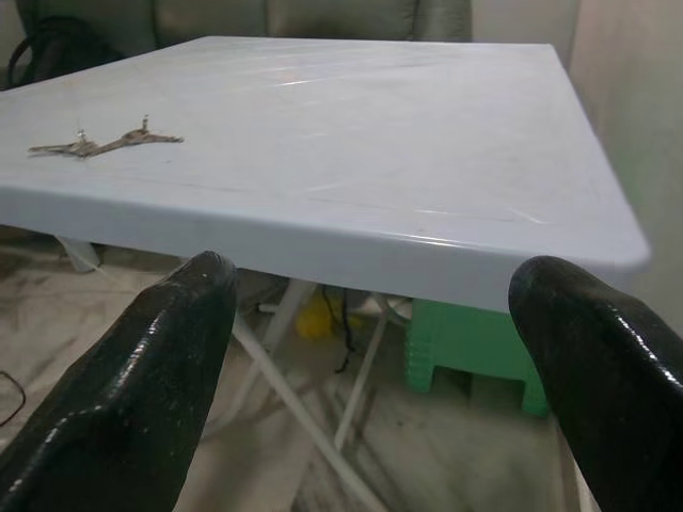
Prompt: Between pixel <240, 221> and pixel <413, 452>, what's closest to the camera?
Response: Pixel <240, 221>

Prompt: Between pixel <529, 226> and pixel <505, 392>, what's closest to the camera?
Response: Pixel <529, 226>

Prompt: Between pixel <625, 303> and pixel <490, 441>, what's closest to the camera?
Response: Pixel <625, 303>

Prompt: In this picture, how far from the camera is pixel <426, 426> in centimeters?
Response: Roughly 89.8 cm

